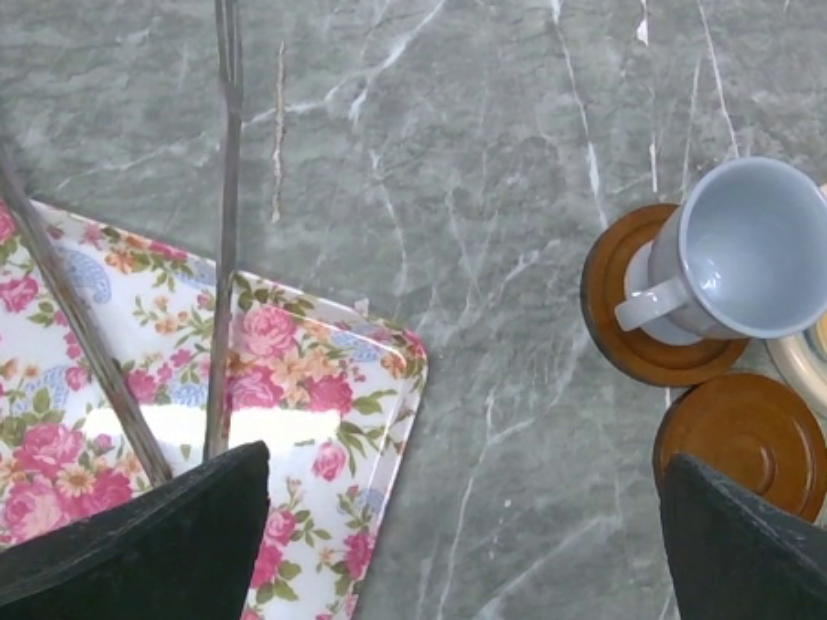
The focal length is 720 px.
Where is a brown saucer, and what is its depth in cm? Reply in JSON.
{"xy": [747, 425], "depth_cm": 42.5}
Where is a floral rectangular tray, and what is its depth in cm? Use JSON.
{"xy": [21, 452], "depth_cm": 34.9}
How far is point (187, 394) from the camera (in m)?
0.368
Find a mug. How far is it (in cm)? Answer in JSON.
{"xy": [743, 264], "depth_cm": 39.1}
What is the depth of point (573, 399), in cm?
41.4
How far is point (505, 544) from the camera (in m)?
0.397
